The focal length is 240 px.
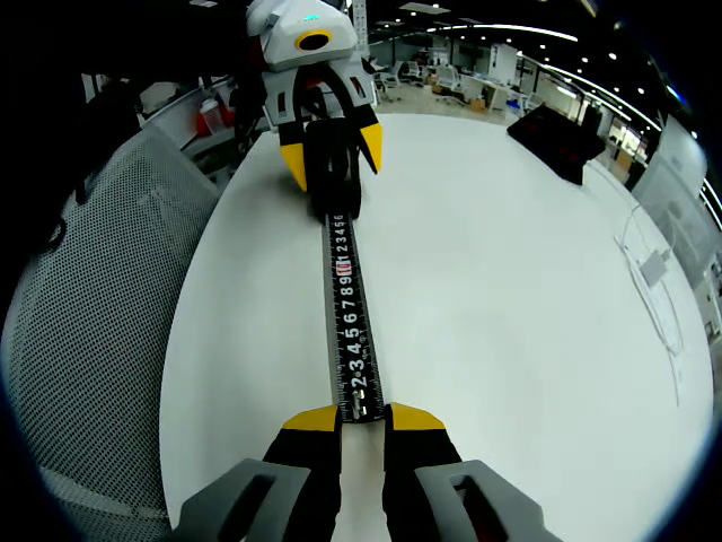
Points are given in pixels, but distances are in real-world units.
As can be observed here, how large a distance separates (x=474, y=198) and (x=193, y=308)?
292 millimetres

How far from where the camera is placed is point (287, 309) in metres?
0.162

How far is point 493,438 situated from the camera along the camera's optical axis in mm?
105

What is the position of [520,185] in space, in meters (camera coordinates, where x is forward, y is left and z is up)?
(0.244, -0.205, 0.131)

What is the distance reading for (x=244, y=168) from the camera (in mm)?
307

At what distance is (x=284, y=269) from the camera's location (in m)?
0.184

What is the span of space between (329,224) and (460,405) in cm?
16.9

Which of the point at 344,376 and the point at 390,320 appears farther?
the point at 390,320

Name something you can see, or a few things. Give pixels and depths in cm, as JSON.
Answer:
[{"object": "case", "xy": [332, 166], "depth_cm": 18.4}, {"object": "blade", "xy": [349, 339], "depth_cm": 14.0}]

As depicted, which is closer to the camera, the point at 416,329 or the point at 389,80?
the point at 416,329

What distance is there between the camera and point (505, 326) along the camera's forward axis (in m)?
0.145

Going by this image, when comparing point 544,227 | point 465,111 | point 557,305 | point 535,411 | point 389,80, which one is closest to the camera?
point 535,411

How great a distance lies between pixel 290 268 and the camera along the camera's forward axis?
0.184 meters

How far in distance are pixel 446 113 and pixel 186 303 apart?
10.928 feet

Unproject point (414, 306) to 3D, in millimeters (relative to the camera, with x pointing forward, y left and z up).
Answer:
(159, -34, -14)

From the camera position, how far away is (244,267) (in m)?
0.187

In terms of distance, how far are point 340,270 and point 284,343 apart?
64 mm

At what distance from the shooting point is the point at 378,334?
0.149m
